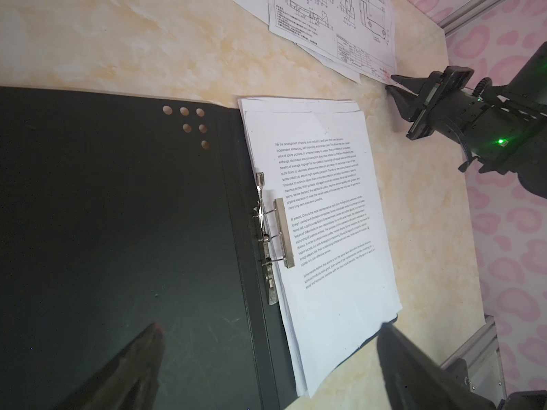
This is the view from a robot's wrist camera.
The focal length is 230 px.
Is distance camera to the metal clip at pixel (279, 231) smaller than 0.18 meters? (Y/N) N
Is distance camera to point (448, 271) smaller than 0.3 meters? (Y/N) N
Is distance camera to point (29, 364) smaller than 0.07 meters? (Y/N) N
Is distance camera to point (407, 183) smaller than 0.94 meters? (Y/N) Y
Is distance camera to point (253, 203) smaller than 0.15 meters? (Y/N) N
Is distance camera to point (409, 272) smaller than 0.7 meters? (Y/N) Y
Which sits further from the lens, point (288, 387) or point (463, 127)? point (463, 127)
What is the direct line distance between point (463, 127) and the metal clip at pixel (279, 231)? approx. 0.303 meters
